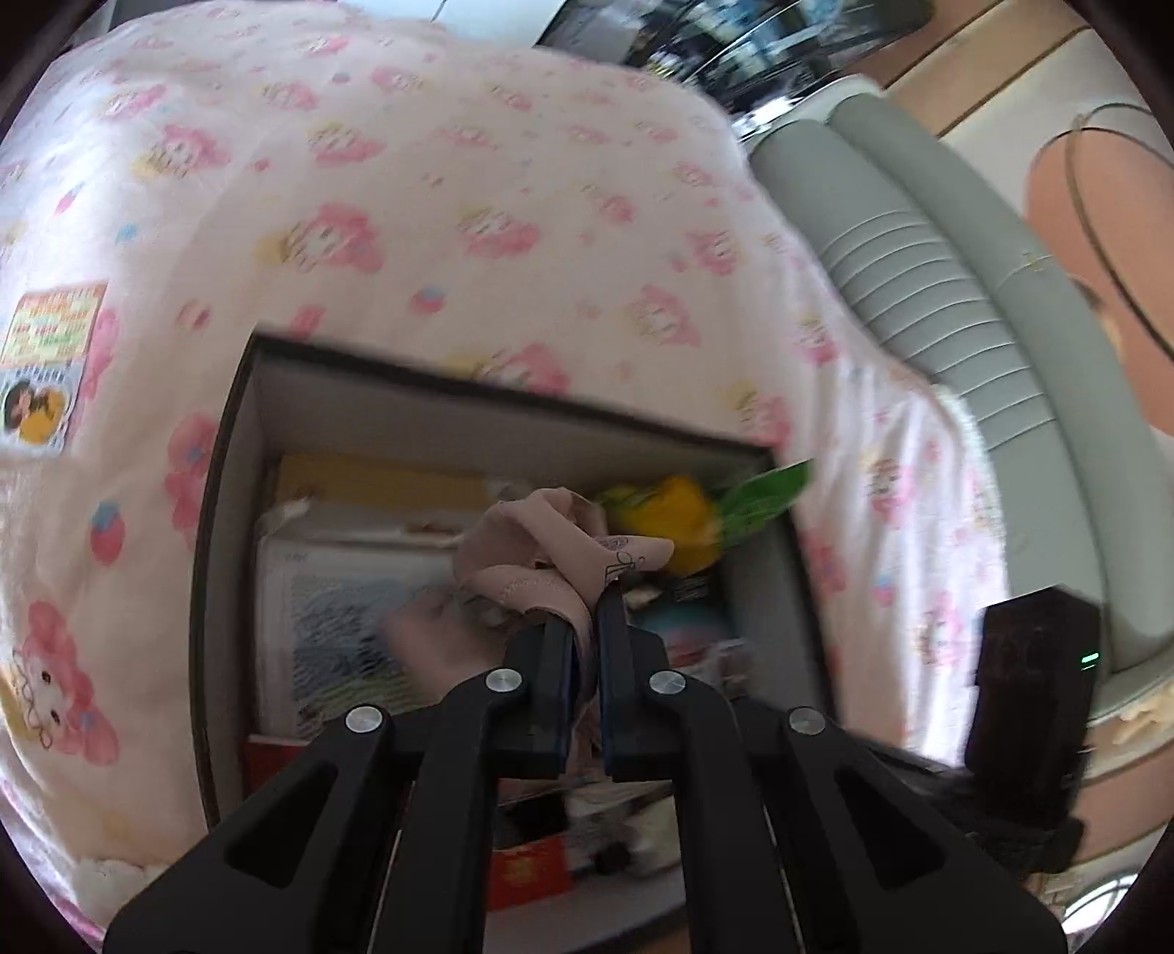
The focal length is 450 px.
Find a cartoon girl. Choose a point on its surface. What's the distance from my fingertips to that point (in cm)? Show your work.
Where the fingertips would meet: at (581, 596), depth ~ 13.1 cm
Cartoon girl: at (658, 312), depth ~ 42.3 cm
Forward = object depth - fingertip depth = 42.3 - 13.1 = 29.2 cm
Right of the fingertips ~ 7.6 cm
Down from the fingertips ~ -19.9 cm
Distance = sqrt(forward**2 + right**2 + down**2) = sqrt(29.2**2 + 7.6**2 + (-19.9)**2) = 36.1 cm
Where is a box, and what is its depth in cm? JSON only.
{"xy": [405, 415], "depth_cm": 18.1}
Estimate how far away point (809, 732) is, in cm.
6.0
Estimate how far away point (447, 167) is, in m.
0.37
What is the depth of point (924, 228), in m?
0.61
